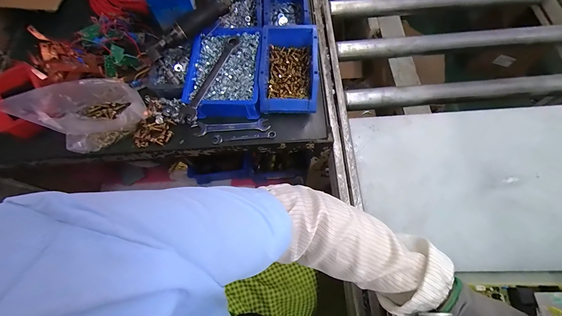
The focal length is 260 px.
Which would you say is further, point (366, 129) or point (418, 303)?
point (366, 129)

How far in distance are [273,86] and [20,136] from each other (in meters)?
0.529

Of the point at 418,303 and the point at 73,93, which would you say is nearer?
the point at 418,303

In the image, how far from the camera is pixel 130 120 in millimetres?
474

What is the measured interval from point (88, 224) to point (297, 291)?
1.578 ft

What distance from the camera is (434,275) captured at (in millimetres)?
299

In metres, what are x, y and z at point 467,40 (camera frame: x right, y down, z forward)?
(0.451, -0.285, 0.631)

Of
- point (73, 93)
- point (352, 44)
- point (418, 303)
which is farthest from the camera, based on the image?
point (352, 44)

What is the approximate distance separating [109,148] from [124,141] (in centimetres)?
3.9

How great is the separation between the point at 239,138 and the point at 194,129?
97mm

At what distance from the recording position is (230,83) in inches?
20.64

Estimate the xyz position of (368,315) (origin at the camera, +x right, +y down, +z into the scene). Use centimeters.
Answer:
(14.2, 25.4, 42.1)

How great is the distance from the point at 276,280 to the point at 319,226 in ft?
0.984

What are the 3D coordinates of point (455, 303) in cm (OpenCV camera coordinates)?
(20.1, 16.8, 30.0)

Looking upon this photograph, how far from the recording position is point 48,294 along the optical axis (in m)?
0.131

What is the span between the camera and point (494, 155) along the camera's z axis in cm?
51.1

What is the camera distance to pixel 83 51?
562 mm

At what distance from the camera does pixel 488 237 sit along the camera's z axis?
1.460 ft

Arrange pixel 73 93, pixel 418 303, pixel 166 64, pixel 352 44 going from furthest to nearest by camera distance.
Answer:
pixel 352 44, pixel 166 64, pixel 73 93, pixel 418 303

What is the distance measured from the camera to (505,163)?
0.502 meters

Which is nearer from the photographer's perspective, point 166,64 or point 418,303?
point 418,303

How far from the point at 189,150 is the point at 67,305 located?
15.64 inches

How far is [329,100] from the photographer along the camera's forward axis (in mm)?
565
